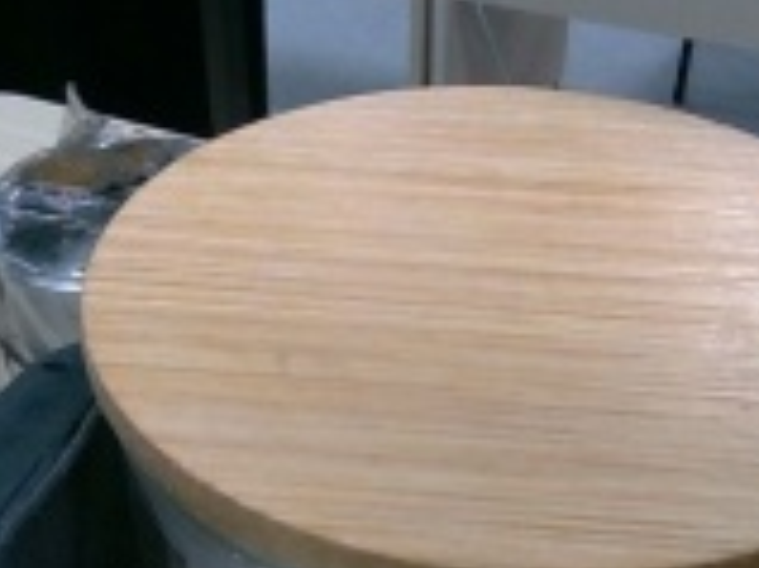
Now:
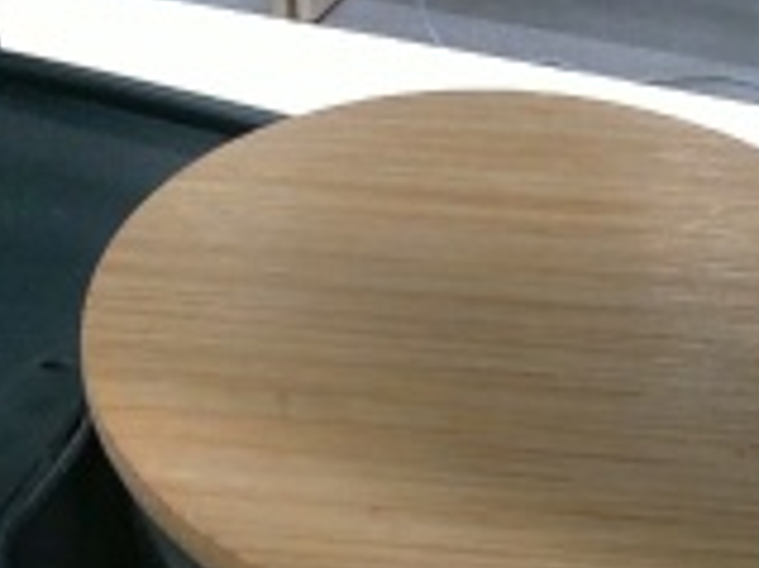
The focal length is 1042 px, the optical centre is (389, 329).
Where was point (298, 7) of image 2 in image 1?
hidden
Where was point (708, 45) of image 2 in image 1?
out of view
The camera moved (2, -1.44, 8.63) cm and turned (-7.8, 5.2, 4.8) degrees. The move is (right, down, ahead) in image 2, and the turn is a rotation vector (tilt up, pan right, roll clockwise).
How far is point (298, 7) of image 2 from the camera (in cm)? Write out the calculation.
Match in image 1: hidden, so can't triangulate
Estimated depth ≈ 166.7 cm
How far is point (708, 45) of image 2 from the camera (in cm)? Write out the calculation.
Match in image 1: out of view, so can't triangulate
Estimated depth ≈ 165.6 cm
